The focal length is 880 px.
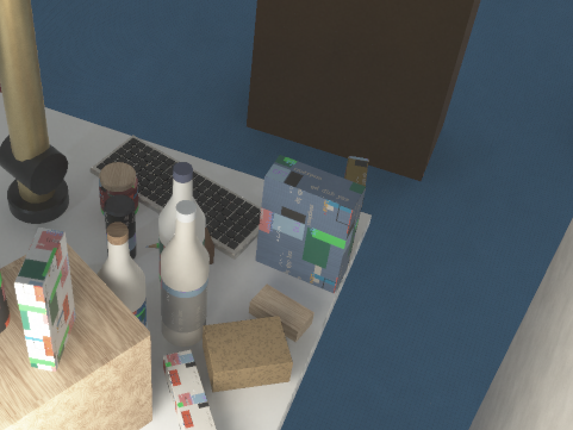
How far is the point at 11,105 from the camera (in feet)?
4.711

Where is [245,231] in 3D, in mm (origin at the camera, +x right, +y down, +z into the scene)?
(-75, 31, 1635)

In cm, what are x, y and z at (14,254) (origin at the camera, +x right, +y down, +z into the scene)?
(-49.4, 7.2, 156.3)

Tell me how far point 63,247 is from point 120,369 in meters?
0.216

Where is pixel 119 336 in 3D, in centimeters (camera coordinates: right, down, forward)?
(-22.8, 16.7, 119.4)

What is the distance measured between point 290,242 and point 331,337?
3.882ft

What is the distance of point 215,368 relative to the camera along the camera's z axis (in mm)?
1379

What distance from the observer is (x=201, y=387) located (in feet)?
4.502

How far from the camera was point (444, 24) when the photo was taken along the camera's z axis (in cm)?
270.2

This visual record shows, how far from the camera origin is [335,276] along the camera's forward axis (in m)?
1.546

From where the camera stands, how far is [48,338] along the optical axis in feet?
3.578

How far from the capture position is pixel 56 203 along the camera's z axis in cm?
161.2

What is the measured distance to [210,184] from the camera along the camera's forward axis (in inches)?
67.32

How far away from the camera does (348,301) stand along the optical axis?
2.766 meters
